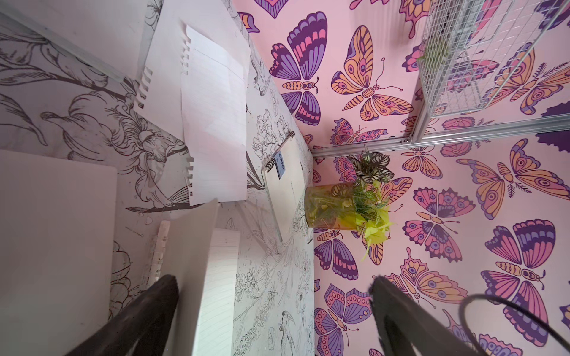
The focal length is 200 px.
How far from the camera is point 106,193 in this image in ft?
0.515

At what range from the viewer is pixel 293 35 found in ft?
1.465

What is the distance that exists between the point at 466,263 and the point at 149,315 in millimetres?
866

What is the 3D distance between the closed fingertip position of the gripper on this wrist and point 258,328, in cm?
32.6

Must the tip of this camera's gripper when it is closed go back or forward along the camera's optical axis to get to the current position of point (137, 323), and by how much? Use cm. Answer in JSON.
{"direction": "back", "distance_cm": 3.3}

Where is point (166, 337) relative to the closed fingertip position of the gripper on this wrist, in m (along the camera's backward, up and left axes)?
(0.014, -0.011, 0.044)

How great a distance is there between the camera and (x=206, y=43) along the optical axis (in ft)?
0.857

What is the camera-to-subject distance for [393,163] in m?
0.793

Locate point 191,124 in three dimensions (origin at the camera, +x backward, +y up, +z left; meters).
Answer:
(-0.245, 0.057, 0.103)

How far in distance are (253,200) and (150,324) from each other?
0.988 ft

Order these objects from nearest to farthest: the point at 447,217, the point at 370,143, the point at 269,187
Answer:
the point at 269,187 < the point at 447,217 < the point at 370,143

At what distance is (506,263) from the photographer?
58.4cm

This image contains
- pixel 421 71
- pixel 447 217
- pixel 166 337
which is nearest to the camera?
pixel 166 337

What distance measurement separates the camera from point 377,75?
0.535 metres

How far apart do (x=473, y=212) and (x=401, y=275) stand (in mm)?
299

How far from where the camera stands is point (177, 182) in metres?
0.222

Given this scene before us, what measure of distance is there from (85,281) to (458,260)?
0.879m

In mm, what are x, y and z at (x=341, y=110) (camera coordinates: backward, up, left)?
(-668, 200, -220)

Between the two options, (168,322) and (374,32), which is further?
(374,32)

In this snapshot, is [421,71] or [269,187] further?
[421,71]

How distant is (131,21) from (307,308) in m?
0.721

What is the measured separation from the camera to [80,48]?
0.479ft

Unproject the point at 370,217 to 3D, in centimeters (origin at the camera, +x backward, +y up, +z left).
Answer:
(-61.4, -12.5, -29.1)

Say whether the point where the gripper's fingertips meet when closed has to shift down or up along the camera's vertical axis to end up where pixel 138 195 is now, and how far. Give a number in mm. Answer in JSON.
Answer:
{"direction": "up", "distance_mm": 33}

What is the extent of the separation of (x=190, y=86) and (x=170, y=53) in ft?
0.121

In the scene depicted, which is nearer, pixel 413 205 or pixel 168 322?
pixel 168 322

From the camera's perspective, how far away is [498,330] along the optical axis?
1.816 feet
